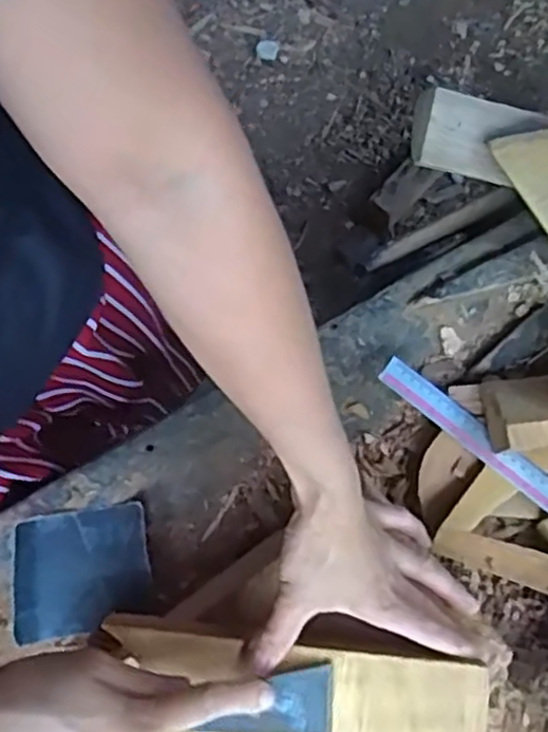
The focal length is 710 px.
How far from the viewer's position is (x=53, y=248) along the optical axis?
1.369ft

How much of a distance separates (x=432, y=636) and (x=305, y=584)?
3.57 inches

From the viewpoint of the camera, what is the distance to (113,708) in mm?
381

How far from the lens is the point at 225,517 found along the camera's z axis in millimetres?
663

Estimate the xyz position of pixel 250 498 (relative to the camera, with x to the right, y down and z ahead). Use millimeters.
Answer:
(-20, 114, 667)

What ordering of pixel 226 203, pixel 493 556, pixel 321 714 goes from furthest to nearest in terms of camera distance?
pixel 493 556, pixel 321 714, pixel 226 203

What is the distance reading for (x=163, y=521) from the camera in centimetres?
66.4

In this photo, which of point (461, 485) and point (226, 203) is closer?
point (226, 203)

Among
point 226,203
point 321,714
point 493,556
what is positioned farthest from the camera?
point 493,556

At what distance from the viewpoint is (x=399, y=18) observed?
1.398 metres

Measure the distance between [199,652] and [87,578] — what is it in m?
0.231

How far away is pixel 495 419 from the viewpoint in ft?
1.972

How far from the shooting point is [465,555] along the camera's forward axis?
613mm

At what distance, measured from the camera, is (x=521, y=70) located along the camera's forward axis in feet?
4.537

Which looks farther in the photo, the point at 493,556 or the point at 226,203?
the point at 493,556

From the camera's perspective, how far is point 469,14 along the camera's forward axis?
4.592ft

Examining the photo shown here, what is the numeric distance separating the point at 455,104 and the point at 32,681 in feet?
1.951

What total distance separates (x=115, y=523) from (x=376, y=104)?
105.7cm

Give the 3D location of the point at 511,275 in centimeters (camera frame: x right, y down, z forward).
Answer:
(23.0, -9.1, 67.5)

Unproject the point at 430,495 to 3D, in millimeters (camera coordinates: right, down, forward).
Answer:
(137, 108, 636)

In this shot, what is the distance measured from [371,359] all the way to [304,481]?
301mm

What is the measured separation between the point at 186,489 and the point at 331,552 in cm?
26.7

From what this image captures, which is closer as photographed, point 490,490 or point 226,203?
point 226,203
